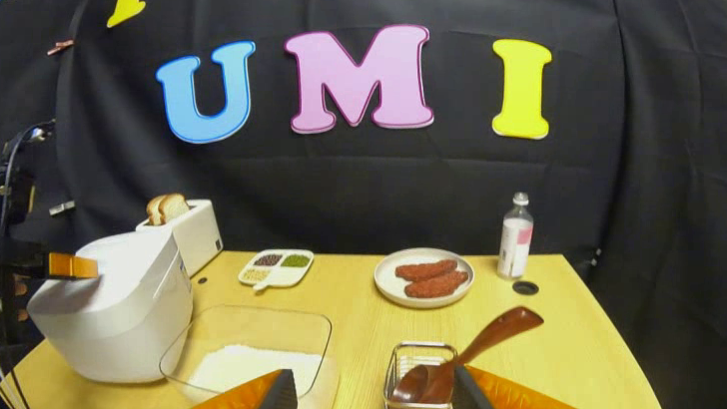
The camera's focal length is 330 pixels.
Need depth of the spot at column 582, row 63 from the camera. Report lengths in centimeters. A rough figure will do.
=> ~69cm
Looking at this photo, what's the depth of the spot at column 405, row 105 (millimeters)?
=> ~781mm
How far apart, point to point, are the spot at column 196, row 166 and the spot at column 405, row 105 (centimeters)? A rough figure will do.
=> ~62cm
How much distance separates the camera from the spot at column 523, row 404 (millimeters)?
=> ~86mm
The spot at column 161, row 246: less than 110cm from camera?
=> yes
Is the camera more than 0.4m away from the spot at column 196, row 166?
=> yes
